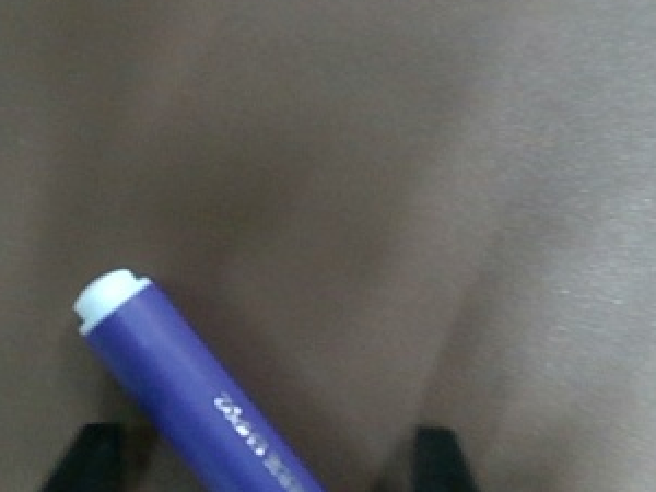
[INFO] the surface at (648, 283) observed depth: 0.154 meters.
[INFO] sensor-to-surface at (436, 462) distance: 0.147 meters.
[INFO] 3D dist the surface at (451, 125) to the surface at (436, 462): 0.058 meters.
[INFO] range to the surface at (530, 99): 0.150 meters.
